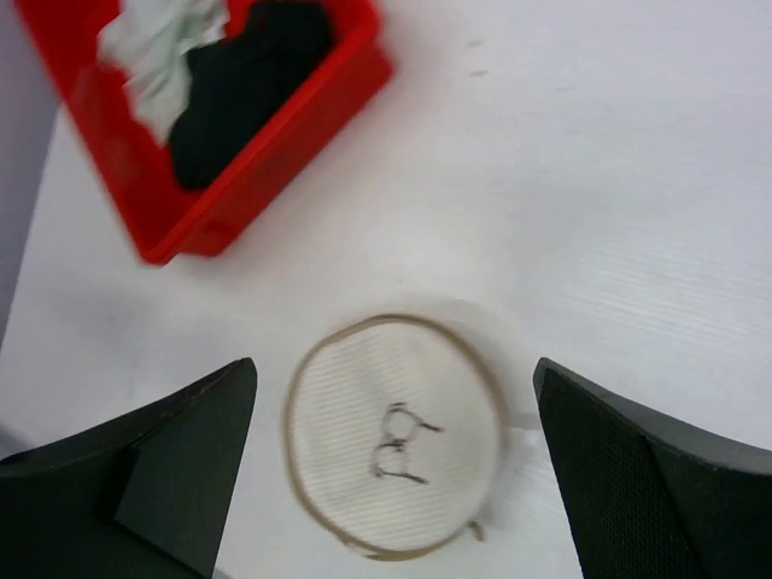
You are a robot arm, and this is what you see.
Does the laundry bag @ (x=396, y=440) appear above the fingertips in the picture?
No.

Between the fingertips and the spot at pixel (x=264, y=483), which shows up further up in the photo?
The fingertips are further up in the photo.

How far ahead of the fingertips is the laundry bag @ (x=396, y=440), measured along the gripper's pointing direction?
The laundry bag @ (x=396, y=440) is 5.0 centimetres ahead.

